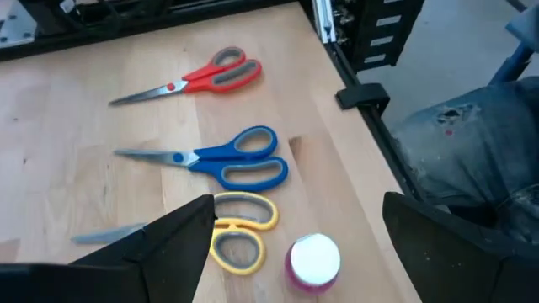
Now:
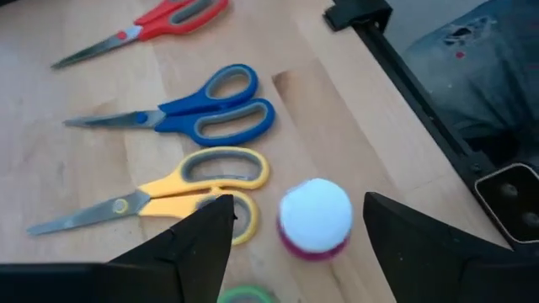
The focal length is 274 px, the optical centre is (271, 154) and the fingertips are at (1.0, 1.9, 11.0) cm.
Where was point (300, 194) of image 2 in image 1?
[306, 245]
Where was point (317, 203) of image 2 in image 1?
[317, 253]
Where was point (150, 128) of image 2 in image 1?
[184, 167]
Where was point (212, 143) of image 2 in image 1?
[234, 188]
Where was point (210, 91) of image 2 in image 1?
[237, 144]
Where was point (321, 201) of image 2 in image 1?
[319, 252]
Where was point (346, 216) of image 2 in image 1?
[336, 263]
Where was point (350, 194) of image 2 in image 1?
[340, 249]
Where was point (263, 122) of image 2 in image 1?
[278, 177]
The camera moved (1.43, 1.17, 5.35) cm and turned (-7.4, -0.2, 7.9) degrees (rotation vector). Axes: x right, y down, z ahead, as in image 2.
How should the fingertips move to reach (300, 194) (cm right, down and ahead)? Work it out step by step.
Same point in image 1: (306, 245)
Lens distortion: small
With the camera's turn undone = (306, 245) rotated by (7.4, 0.2, -7.9) degrees = (315, 202)
Disparity in x = 315 - 300 = 15 px
Pixels from centre = 315 - 271 = 44 px
Depth = (focal length * move right - pixels from centre * move ahead) / disparity = (274 * 1.43 - 44 * 5.35) / 15 = (391.82 - 235.4) / 15 = 156.42 / 15 = 10.4 cm
Right of the camera = (x - centre x) * depth / focal length = (300 - 271) * 10.4 / 274 = 1.1 cm
Down from the camera = (y - centre y) * depth / focal length = (194 - 154) * 10.4 / 274 = 1.5 cm
Offset = (right, down, depth) - fingertips = (1.1, 1.5, 10.4) - (1.0, 1.9, 11.0) = (0.1, -0.4, -0.6) cm
Between the fingers? yes
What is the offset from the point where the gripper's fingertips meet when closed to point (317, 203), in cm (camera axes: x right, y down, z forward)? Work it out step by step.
Same point in image 1: (317, 253)
Lens distortion: small
With the camera's turn undone = (317, 253) rotated by (7.4, 0.2, -7.9) degrees = (327, 208)
Disparity in x = 327 - 317 = 10 px
Pixels from centre = 327 - 271 = 56 px
Depth = (focal length * move right - pixels from centre * move ahead) / disparity = (274 * 1.43 - 56 * 5.35) / 10 = (391.82 - 299.6) / 10 = 92.22 / 10 = 9.2 cm
Right of the camera = (x - centre x) * depth / focal length = (317 - 271) * 9.2 / 274 = 1.5 cm
Down from the camera = (y - centre y) * depth / focal length = (203 - 154) * 9.2 / 274 = 1.6 cm
Offset = (right, down, depth) - fingertips = (1.5, 1.6, 9.2) - (1.0, 1.9, 11.0) = (0.5, -0.3, -1.8) cm
Between the fingers? yes
